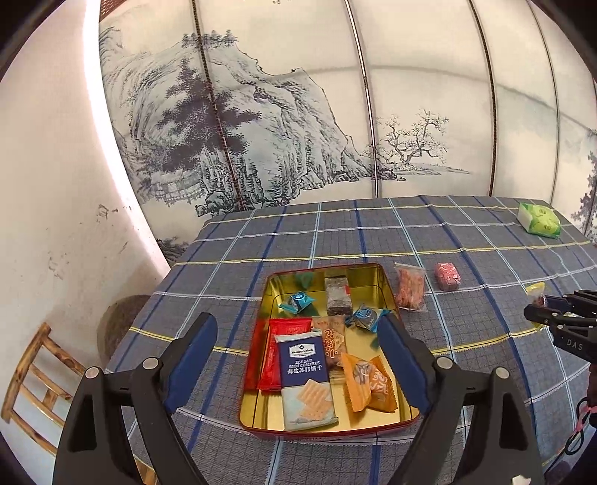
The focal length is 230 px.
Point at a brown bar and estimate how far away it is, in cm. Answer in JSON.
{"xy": [338, 299], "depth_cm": 31.8}
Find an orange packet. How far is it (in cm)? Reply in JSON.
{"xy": [365, 385], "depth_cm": 19.7}
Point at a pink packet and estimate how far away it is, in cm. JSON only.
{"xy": [450, 276], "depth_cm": 30.9}
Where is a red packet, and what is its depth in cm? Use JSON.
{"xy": [278, 354], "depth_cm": 26.9}
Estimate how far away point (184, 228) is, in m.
0.905
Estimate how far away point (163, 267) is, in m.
1.046
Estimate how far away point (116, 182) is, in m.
0.764
